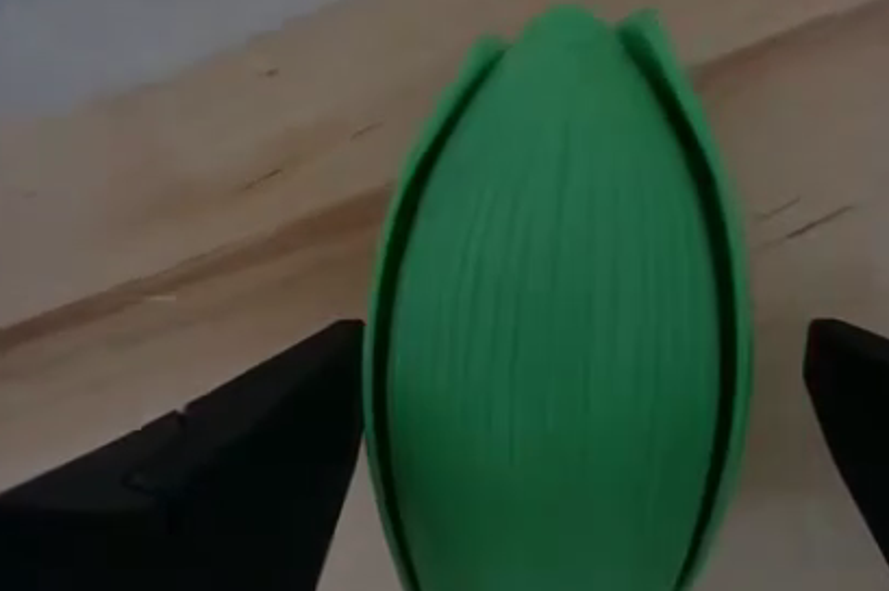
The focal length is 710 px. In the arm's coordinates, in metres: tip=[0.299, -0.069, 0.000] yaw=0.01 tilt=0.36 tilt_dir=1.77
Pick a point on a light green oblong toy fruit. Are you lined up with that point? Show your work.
Light green oblong toy fruit: at (559, 342)
Going straight down, the gripper lands at: (594, 360)
Gap right in the image ≈ -0.005 m
Gap up in the image ≈ 0.006 m
Image right, in the arm's axes = (cos(yaw), sin(yaw)) = (cos(0.01), sin(0.01)) = (1.000, 0.010)
Image up, in the arm's axes = (-sin(yaw), cos(yaw)) = (-0.010, 1.000)
Move = gap right × image right + gap up × image up = -0.005 × (1.000, 0.010) + 0.006 × (-0.010, 1.000) = (-0.005, 0.006) m
New position = tip + move = (0.299, -0.069) + (-0.005, 0.006) = (0.294, -0.063) m
Length of the move = √((-0.005)² + 0.006²) = 0.008 m
Lined up (within 0.02 m)? 0.008 < 0.02, so yes
